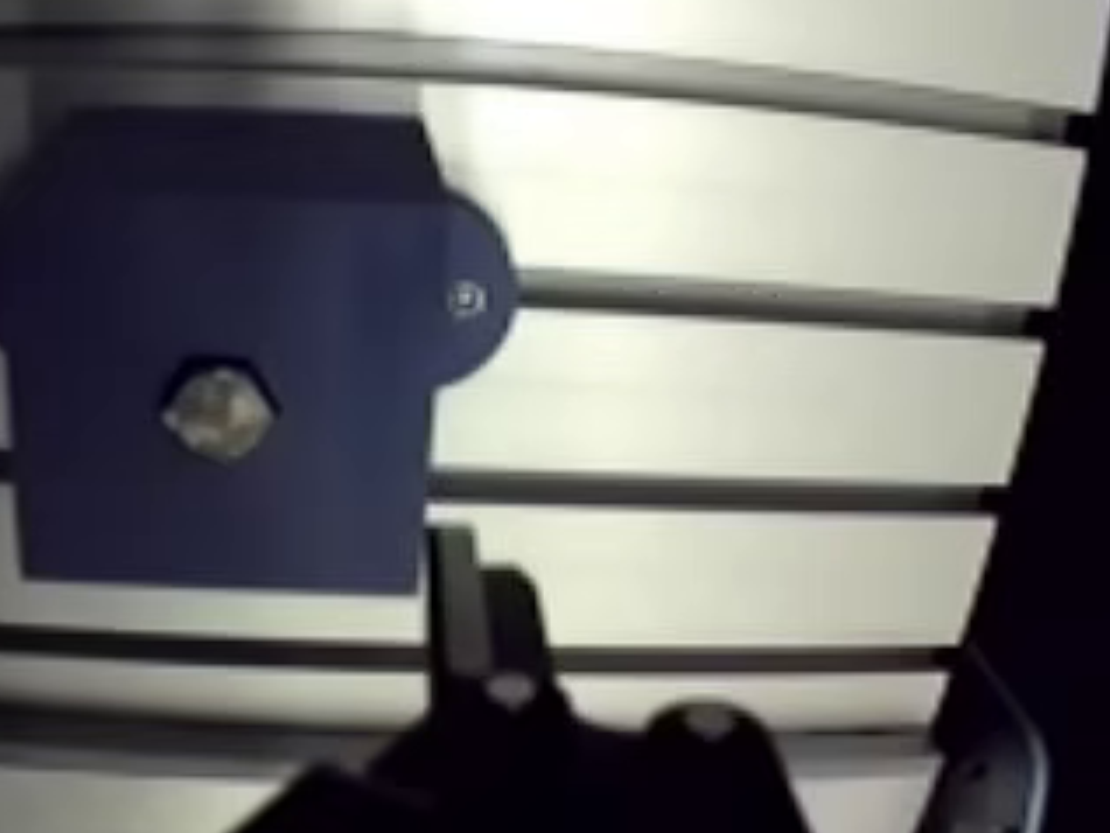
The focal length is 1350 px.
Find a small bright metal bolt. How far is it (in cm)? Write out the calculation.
Pixel: (218, 407)
Opposite edges: (188, 379), (255, 446)
Size in pixels = √((255 - 188)² + (446 - 379)²) = 95 px
Physical size ≈ 1.6 cm
Distance = focal length · physical size / size in pixels = 1350 · 1.6 / 95 = 22.7 cm
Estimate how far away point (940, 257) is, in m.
0.297
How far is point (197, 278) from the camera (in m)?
0.222
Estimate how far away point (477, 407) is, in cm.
31.0
